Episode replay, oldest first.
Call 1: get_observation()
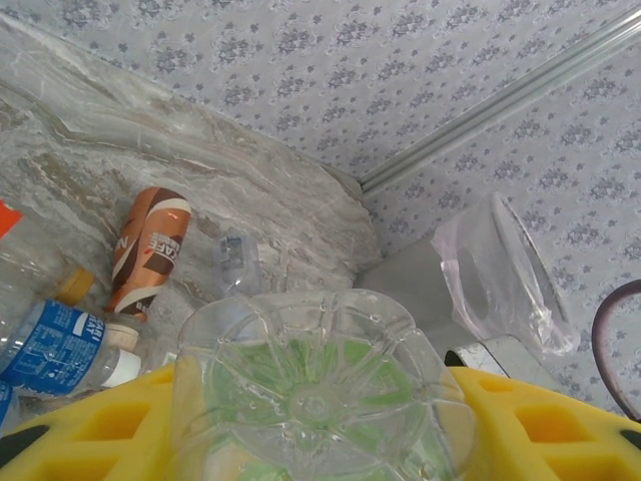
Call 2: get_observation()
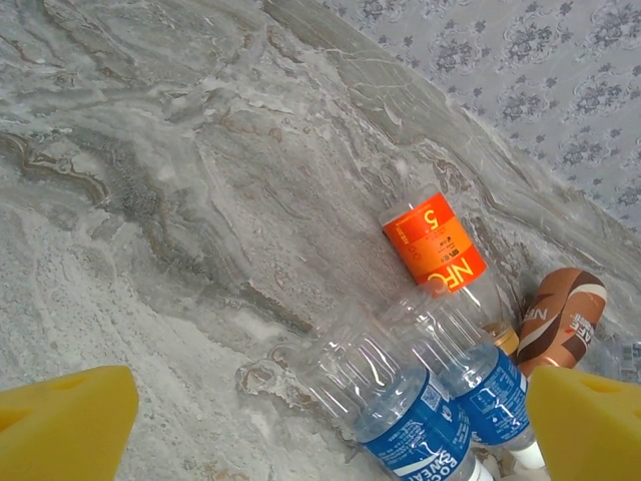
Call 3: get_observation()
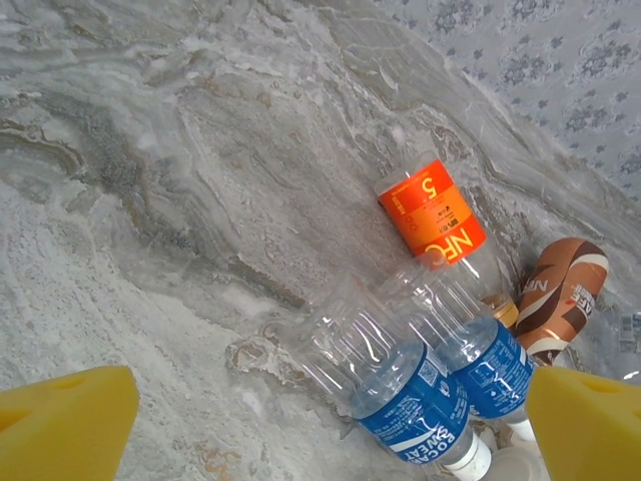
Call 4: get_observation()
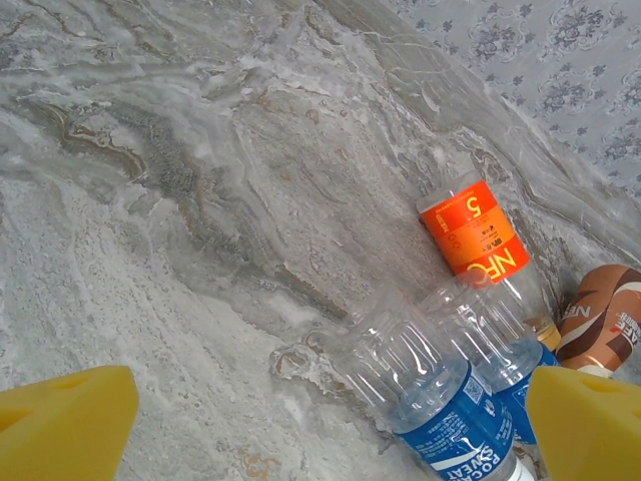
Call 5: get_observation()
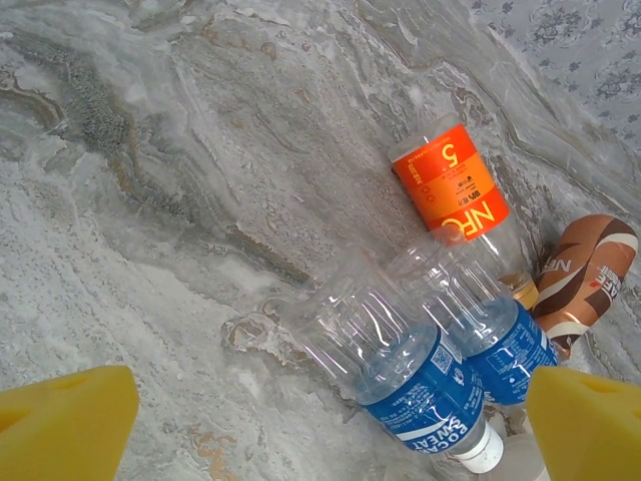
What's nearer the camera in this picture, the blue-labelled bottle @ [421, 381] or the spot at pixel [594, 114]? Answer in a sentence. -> The nearer one is the blue-labelled bottle @ [421, 381].
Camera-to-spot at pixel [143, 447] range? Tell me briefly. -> Depth: 0.201 m.
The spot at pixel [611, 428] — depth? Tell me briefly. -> 0.067 m or so.
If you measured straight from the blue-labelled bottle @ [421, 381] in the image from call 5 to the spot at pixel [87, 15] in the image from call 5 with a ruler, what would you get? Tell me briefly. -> 0.304 m
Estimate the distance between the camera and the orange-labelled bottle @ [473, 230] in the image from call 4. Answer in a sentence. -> I'd say 0.305 m.
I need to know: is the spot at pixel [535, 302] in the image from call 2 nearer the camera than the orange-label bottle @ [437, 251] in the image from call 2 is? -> No
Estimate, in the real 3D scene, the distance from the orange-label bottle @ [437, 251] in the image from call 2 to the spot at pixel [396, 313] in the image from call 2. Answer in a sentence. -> It's about 0.061 m.
